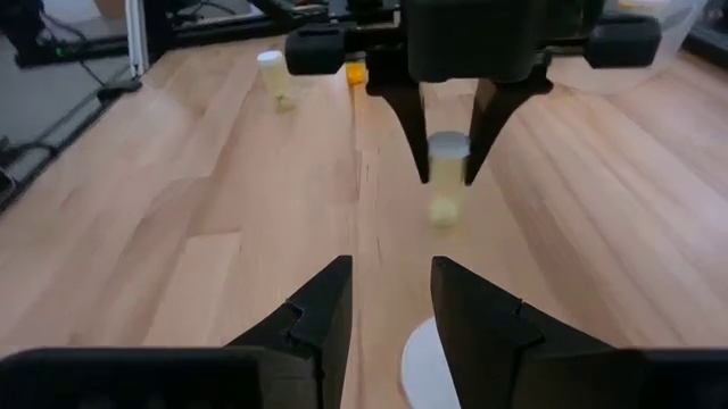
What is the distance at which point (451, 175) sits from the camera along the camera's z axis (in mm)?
234

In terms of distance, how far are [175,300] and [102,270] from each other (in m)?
0.07

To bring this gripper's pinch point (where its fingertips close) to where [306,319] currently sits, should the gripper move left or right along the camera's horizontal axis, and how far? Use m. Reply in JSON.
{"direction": "left", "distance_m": 0.021}

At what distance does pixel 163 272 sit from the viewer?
0.856ft

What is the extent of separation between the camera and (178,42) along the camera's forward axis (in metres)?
0.65

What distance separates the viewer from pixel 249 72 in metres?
0.53

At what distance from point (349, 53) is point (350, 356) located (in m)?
0.16

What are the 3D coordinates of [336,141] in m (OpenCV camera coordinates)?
(-0.026, -0.063, 0.364)

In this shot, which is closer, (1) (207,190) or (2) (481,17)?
(2) (481,17)

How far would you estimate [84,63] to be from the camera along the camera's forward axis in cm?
64.2

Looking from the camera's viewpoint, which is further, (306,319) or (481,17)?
(481,17)

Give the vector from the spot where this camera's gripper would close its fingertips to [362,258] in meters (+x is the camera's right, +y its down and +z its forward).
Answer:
(-0.011, 0.017, 0.141)

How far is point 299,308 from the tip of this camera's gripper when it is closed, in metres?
0.04

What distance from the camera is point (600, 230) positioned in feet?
0.80

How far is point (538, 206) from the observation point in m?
0.27

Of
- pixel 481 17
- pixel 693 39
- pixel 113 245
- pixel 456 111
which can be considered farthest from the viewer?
pixel 693 39

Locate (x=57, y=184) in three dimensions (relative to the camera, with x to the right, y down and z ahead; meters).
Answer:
(-0.304, -0.021, 0.364)

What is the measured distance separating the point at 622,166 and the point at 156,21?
0.71 meters

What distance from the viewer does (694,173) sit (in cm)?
27.5

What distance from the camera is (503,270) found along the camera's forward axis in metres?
0.23

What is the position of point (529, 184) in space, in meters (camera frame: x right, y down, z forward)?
(0.129, -0.017, 0.287)

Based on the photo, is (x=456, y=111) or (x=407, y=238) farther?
(x=456, y=111)

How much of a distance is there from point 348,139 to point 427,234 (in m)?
0.15

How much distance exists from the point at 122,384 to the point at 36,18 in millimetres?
863

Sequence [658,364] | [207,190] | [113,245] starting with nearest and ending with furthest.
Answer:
[658,364]
[113,245]
[207,190]

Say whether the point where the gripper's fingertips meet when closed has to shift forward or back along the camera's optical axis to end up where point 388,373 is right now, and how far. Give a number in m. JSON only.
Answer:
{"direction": "forward", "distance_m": 0.082}

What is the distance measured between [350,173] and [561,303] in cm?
18.8
